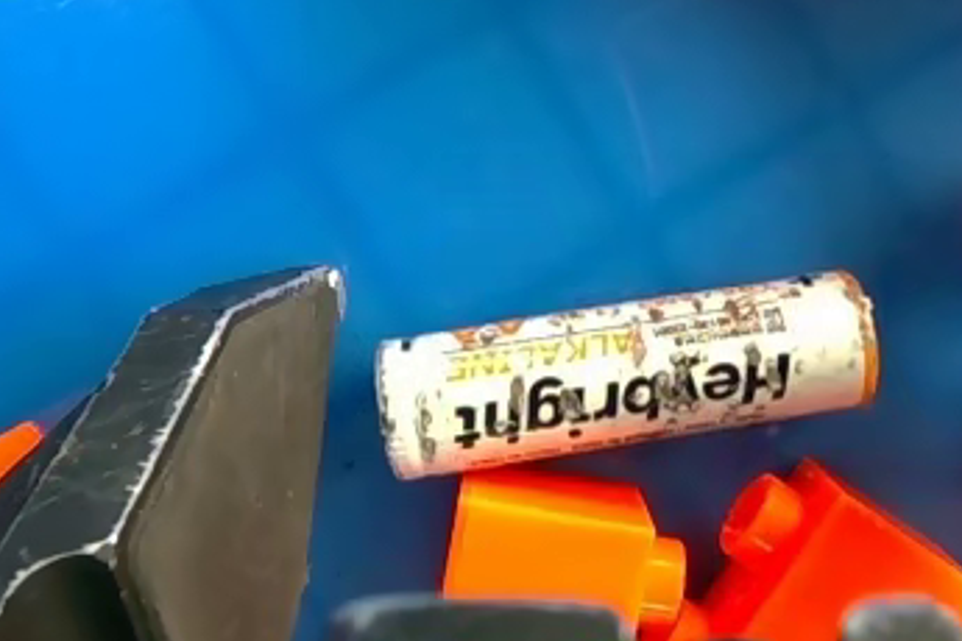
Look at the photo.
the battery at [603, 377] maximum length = 4.8 cm
